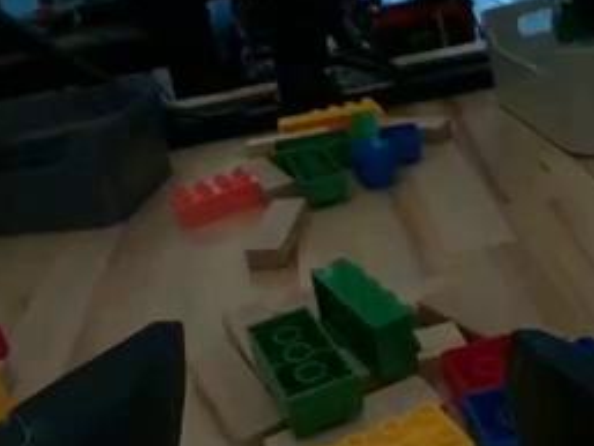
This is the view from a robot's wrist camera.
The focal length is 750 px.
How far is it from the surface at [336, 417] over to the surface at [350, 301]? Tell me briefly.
Around 56 mm, point to point.
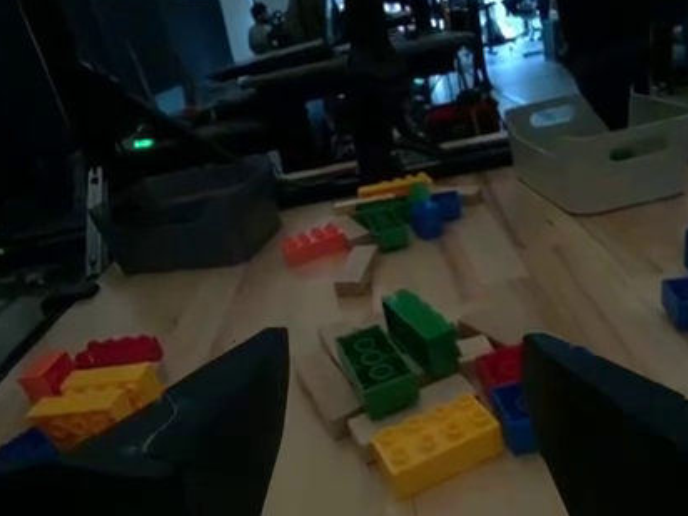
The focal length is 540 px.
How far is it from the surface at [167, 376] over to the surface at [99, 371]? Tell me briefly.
Around 53 mm, point to point.
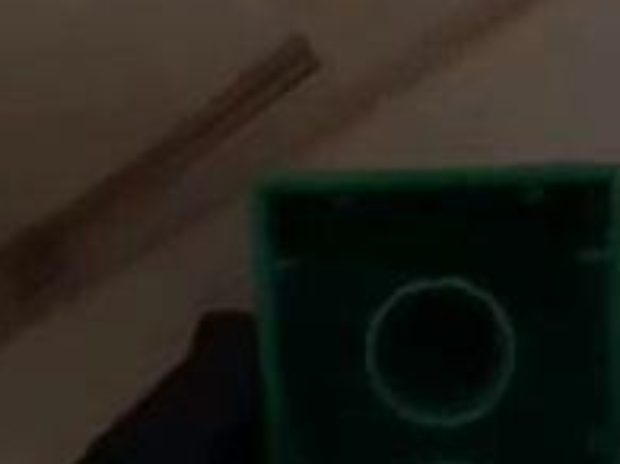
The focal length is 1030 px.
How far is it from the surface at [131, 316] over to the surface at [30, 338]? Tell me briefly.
Around 11 mm, point to point.
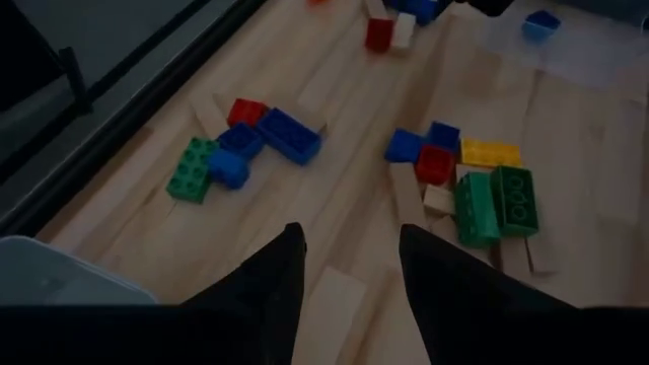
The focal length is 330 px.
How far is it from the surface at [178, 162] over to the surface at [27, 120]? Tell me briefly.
Around 1555 mm, point to point.
